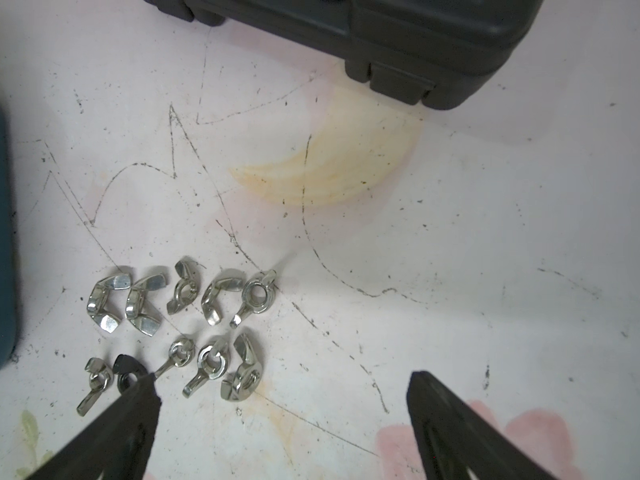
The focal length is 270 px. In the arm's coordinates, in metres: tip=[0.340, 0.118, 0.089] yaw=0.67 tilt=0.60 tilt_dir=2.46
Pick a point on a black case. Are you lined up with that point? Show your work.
Black case: pixel (428, 49)
Going straight down, the gripper lands at: (300, 336)
Error right in the image ≈ 0.061 m
Error up in the image ≈ 0.127 m
Image right, in the arm's axes = (cos(yaw), sin(yaw)) = (cos(0.67), sin(0.67)) = (0.784, 0.621)
Image up, in the arm's axes = (-sin(yaw), cos(yaw)) = (-0.621, 0.784)
Move = error right * image right + error up * image up = 0.061 * (0.784, 0.621) + 0.127 * (-0.621, 0.784) = (-0.031, 0.137) m
Target = tip + move = (0.340, 0.118) + (-0.031, 0.137) = (0.309, 0.255) m
Distance to move = sqrt((-0.031)^2 + 0.137^2) = 0.140 m
Lined up (within 0.02 m)? 0.140 >= 0.02, so no
